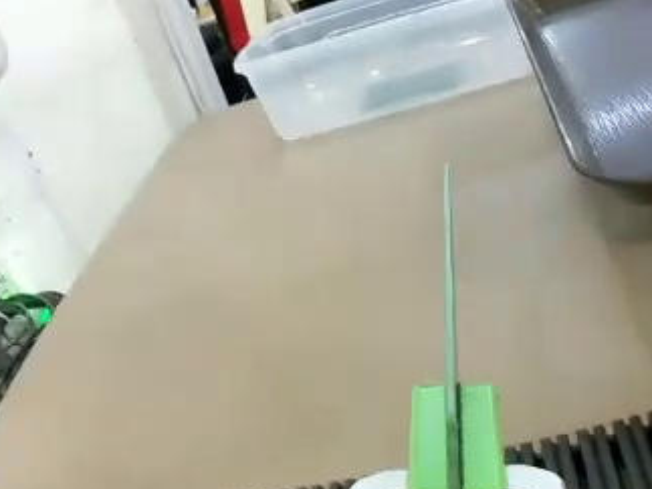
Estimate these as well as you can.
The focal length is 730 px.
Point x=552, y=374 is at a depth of 13.7 inches.
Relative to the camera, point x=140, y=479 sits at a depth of 15.3 inches.
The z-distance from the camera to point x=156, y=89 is 77.8 inches.
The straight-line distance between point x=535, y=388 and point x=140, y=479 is 8.7 inches.
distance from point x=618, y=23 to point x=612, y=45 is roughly 1.5 inches
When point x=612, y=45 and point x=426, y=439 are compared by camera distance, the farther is point x=612, y=45.
